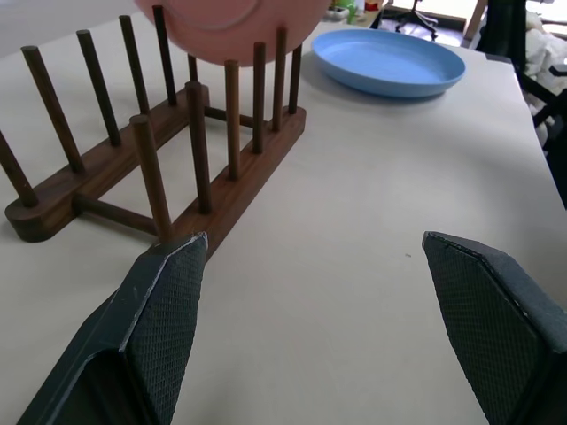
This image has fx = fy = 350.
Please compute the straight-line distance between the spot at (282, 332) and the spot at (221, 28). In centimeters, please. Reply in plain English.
roughly 22.1 centimetres
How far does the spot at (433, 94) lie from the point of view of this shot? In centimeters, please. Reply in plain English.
40.3 centimetres.
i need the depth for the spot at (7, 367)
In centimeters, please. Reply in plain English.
Its depth is about 15.4 centimetres.
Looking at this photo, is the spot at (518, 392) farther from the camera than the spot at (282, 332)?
No.
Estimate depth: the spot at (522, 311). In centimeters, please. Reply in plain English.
Somewhere near 6.2 centimetres.
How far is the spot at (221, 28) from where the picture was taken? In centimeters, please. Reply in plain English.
It's roughly 25.9 centimetres from the lens.
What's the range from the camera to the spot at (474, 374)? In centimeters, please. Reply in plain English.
It's roughly 7.7 centimetres from the lens.
